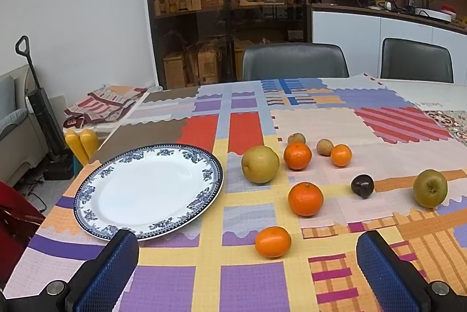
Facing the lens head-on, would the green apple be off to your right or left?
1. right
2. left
2.
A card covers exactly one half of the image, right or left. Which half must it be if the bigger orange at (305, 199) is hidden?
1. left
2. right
2.
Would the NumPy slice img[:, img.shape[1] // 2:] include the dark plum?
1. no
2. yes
2.
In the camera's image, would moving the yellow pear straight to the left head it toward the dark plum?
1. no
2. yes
1.
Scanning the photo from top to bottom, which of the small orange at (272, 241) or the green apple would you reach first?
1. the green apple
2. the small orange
1.
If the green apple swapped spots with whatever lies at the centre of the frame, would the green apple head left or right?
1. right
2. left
2.
